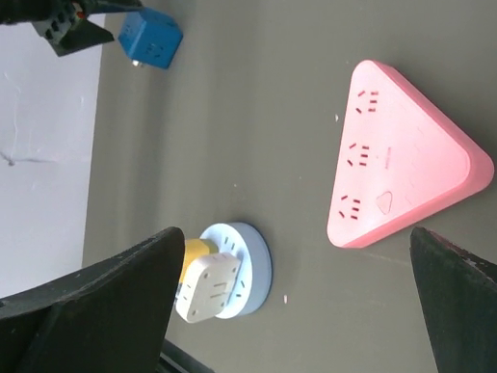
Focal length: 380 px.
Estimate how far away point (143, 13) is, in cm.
50.8
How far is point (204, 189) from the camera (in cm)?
48.2
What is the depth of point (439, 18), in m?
0.293
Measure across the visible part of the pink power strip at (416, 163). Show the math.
Actual size ~ 11.6 cm
Opposite edges: (340, 151), (492, 176)
Apparent size = sqrt((492 - 340)**2 + (176 - 151)**2) = 154 px
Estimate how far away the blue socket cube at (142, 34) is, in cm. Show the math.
Actual size ~ 7.6 cm
Opposite edges: (123, 27), (177, 47)
Apparent size = sqrt((177 - 123)**2 + (47 - 27)**2) = 58 px
Distance = focal length * actual size / apparent size = 380 * 7.6 / 58 = 49.8 cm
